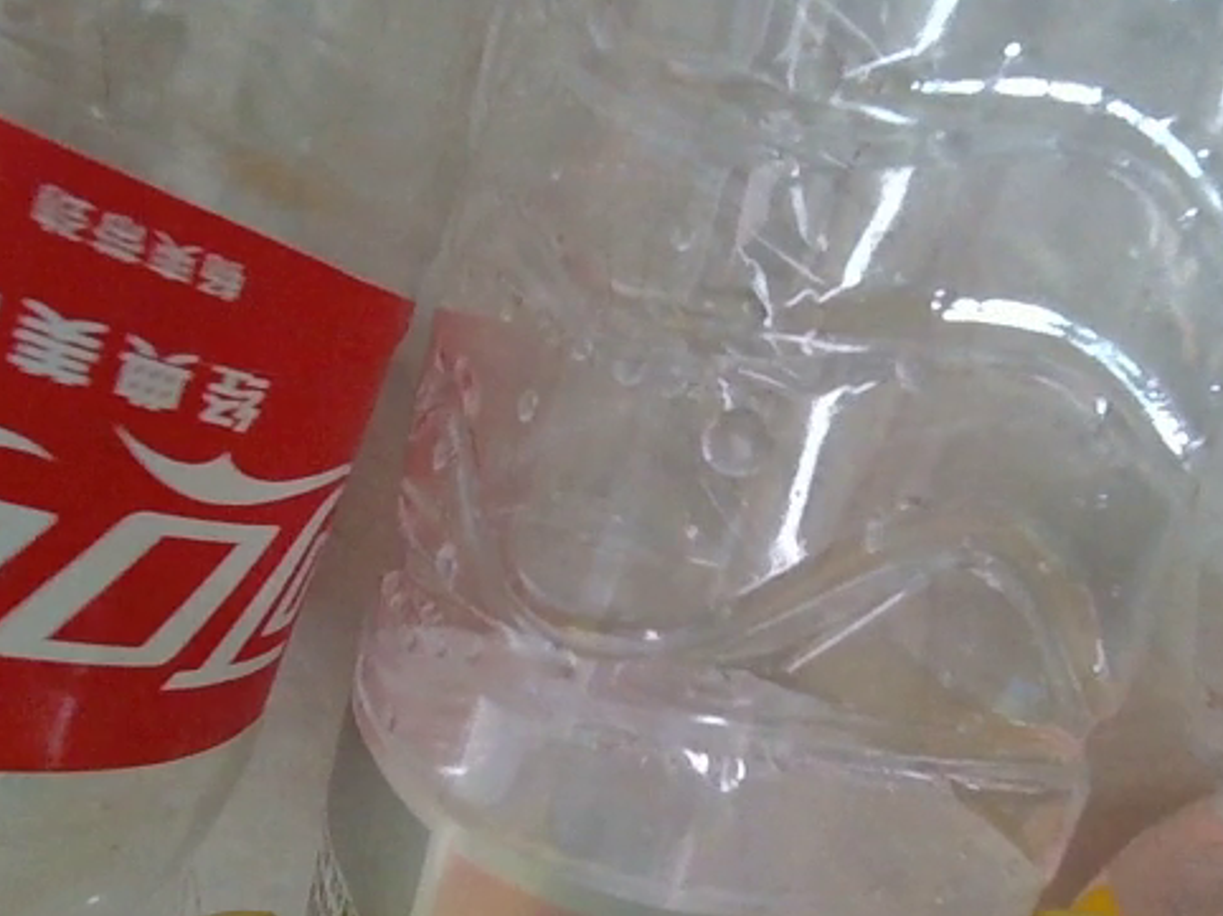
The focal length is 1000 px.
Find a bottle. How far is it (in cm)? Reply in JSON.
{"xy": [846, 287], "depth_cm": 12.4}
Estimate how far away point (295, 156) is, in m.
0.117
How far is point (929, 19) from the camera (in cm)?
11.6
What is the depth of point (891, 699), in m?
0.134
